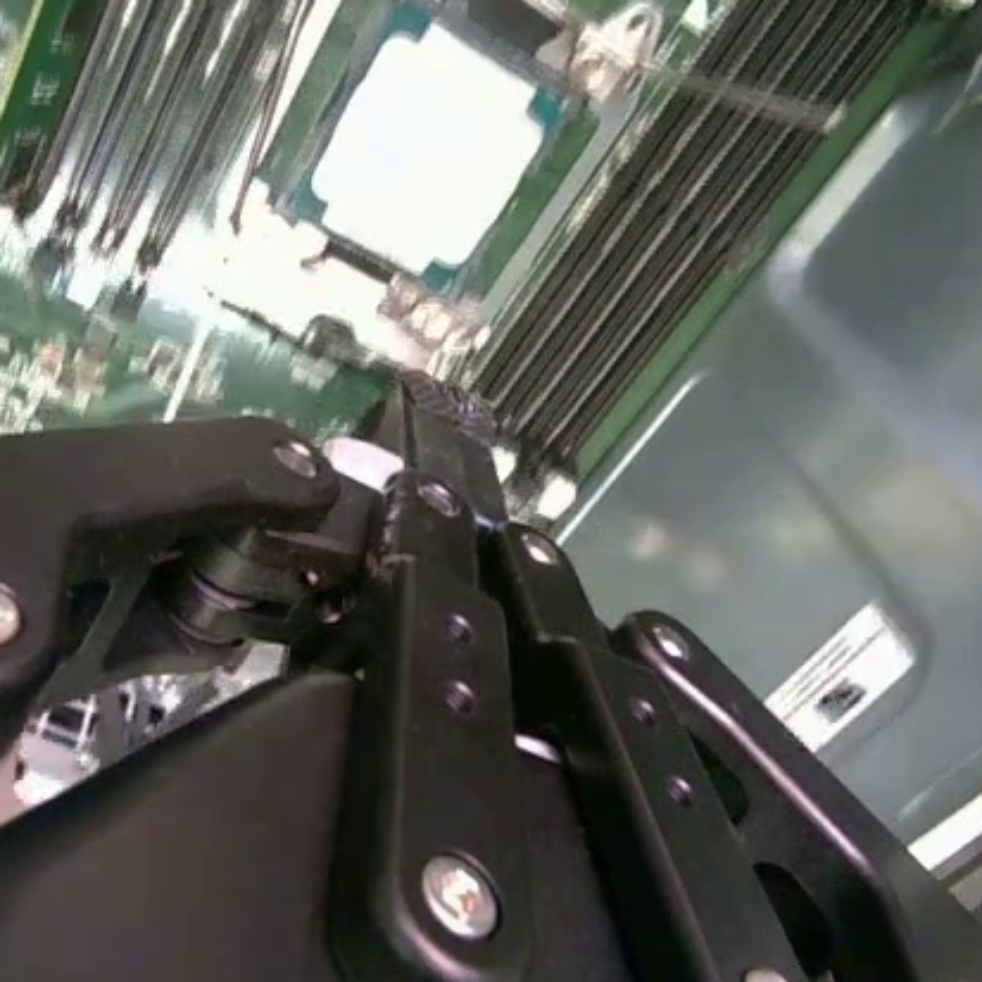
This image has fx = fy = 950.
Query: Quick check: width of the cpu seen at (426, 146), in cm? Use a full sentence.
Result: Width-wise, the cpu seen at (426, 146) comes in at 4.3 cm.
